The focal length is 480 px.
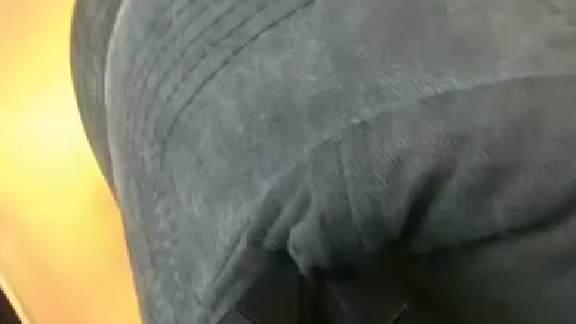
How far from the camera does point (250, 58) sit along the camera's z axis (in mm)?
105

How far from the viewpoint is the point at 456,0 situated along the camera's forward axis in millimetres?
95

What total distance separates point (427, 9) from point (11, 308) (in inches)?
9.24

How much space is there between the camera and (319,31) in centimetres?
10.1

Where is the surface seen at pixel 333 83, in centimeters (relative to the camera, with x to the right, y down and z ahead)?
(0.9, -1.5, 9.6)

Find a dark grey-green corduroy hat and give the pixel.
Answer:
(407, 127)

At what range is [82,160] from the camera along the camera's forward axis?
0.21m

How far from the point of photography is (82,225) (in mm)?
205

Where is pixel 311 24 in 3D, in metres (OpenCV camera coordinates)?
(0.005, -0.028, 0.102)

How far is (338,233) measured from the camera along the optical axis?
3.51 inches

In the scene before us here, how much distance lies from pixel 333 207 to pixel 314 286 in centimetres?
1.6

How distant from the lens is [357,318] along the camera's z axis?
72mm

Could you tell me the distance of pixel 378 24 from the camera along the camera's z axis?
0.10 metres

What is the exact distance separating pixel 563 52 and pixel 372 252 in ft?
0.16
